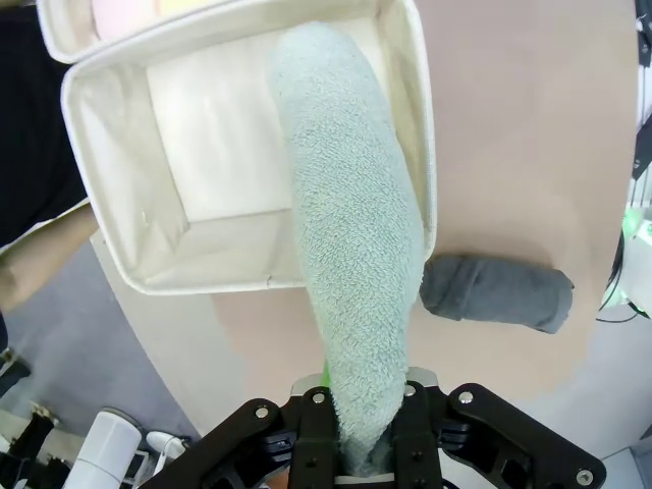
checking depth order, the point at (393, 406) or the point at (267, 331) nearer the camera?
The point at (393, 406)

Assess if the point at (170, 333) is at a larger distance from the camera than the point at (439, 206). Return a boolean.
True

Work out how far the point at (170, 333) is from the point at (267, 331).
1.471 m

From the point at (439, 206), how far is the point at (152, 403)?
2.461 m

how far is it the point at (584, 227) to the point at (393, 406)
0.455 m

At what distance from the camera does the point at (152, 403) appear?
2.182 m

Estimate the distance between the camera and the point at (218, 266).
0.339 m

